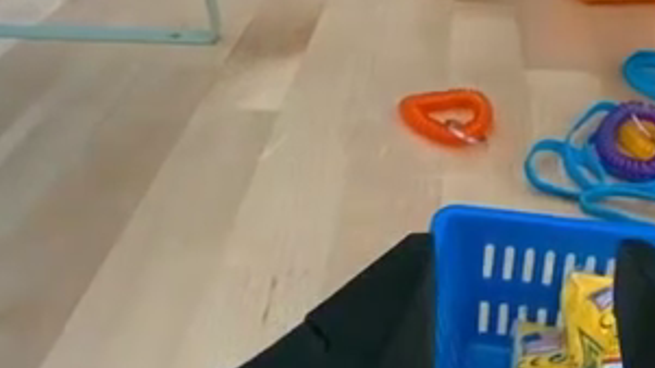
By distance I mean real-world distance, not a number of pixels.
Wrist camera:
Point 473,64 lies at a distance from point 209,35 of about 183 mm.
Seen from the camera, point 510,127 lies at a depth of 375 mm.
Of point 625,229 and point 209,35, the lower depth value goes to point 625,229.
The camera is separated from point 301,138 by 392 mm.
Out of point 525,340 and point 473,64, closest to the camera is point 525,340.
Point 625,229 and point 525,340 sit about 53 mm from each other.
